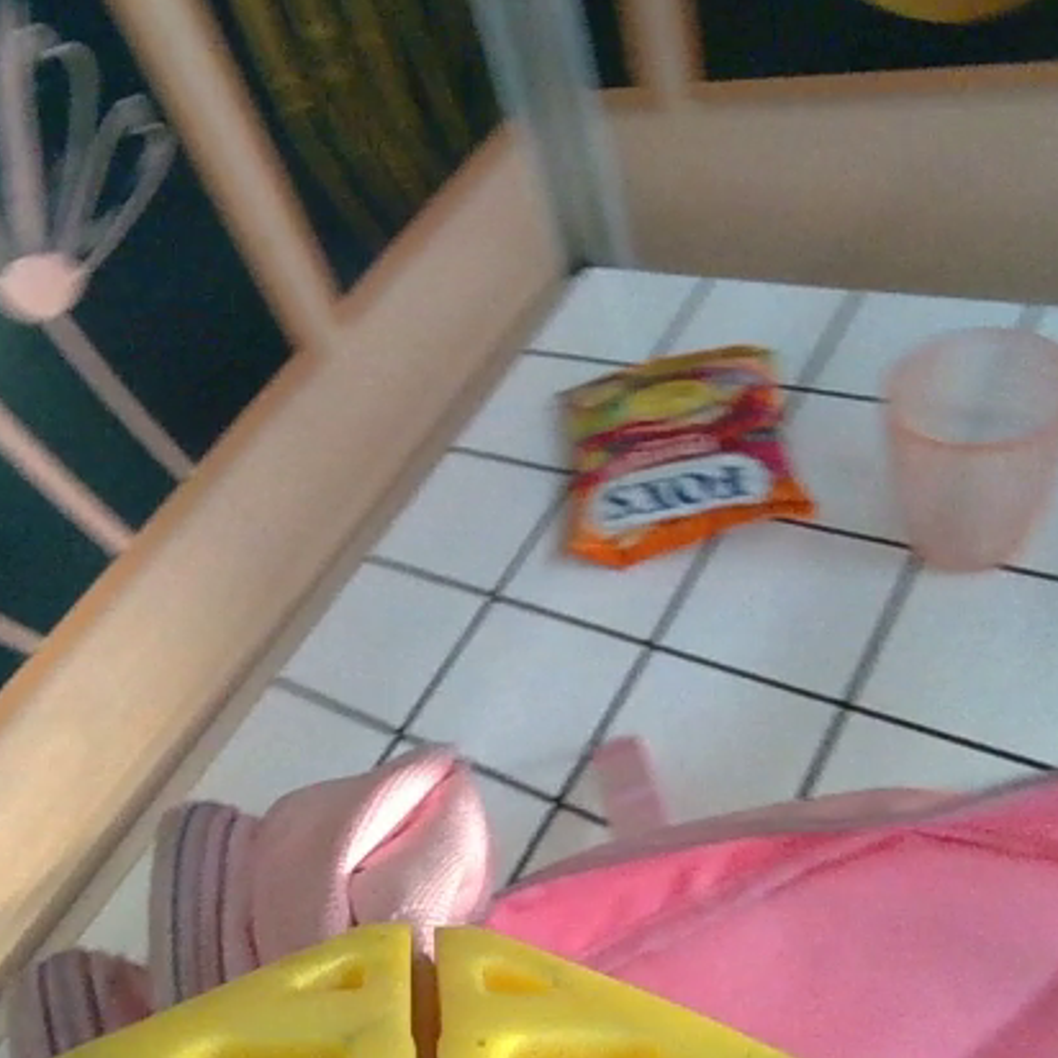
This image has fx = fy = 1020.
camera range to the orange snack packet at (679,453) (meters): 0.560
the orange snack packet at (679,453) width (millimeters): 116
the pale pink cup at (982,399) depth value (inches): 17.7
